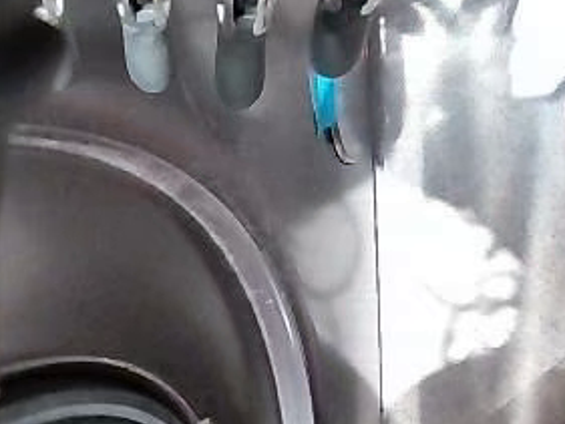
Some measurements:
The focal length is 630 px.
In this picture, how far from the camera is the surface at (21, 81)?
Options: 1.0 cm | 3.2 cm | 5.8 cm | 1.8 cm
5.8 cm

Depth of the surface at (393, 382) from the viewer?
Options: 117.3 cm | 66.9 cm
66.9 cm

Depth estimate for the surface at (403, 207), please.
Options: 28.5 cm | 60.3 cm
60.3 cm

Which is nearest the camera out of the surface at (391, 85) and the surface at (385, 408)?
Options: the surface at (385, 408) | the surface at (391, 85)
the surface at (391, 85)

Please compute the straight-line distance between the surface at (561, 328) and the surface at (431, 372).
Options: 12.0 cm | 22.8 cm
12.0 cm

